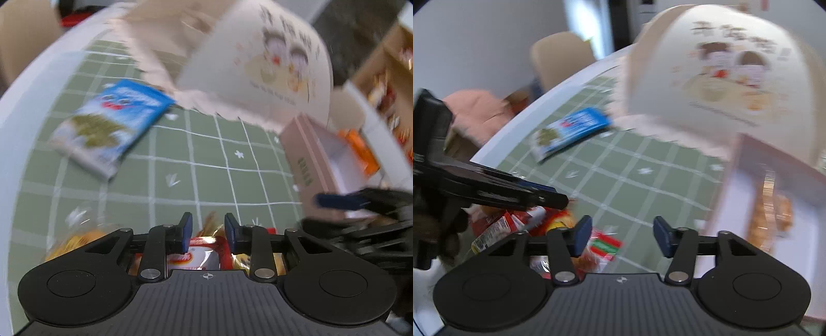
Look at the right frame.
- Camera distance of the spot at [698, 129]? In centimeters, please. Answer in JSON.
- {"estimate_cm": 29.9}
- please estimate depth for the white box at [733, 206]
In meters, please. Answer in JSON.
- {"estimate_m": 0.224}
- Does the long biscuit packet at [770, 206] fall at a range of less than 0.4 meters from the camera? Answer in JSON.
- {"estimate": true}
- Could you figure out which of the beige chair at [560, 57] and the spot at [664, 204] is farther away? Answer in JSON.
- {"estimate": "beige chair at [560, 57]"}
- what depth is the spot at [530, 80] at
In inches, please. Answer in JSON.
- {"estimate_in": 71.8}
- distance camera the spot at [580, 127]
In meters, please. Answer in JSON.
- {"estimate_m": 0.337}
